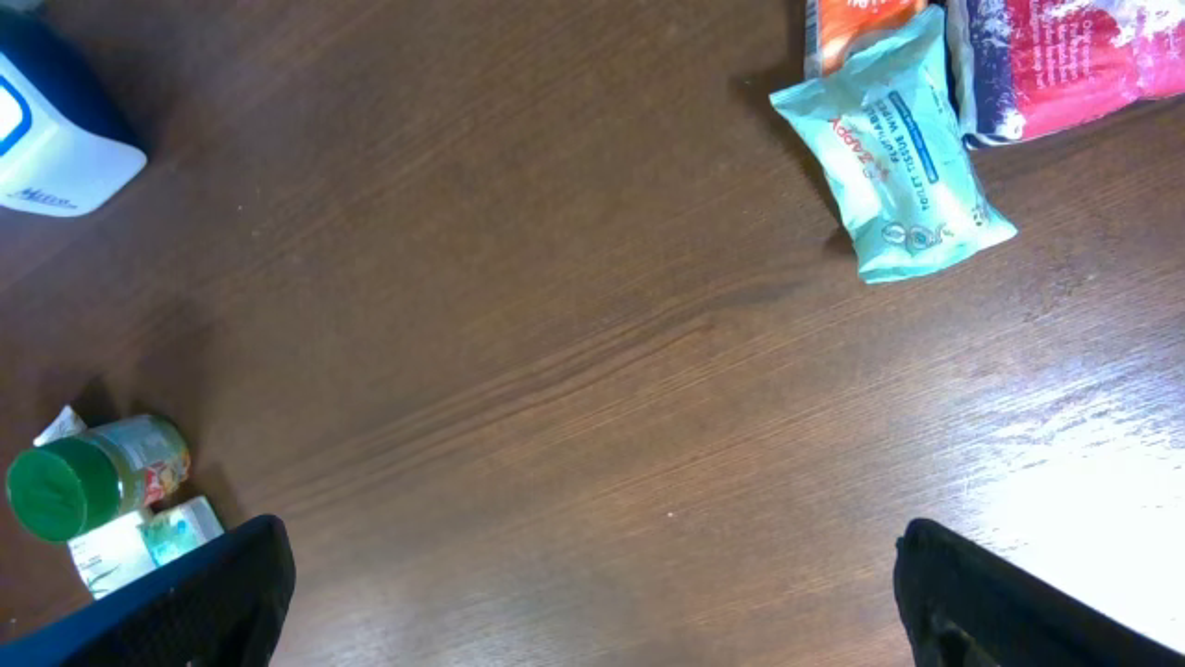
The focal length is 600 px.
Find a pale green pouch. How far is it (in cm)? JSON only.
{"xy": [871, 113], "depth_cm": 28.6}
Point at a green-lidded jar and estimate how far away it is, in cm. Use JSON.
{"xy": [104, 471], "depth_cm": 39.7}
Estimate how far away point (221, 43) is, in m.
0.405
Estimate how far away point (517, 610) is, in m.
0.427
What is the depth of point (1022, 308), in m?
0.328
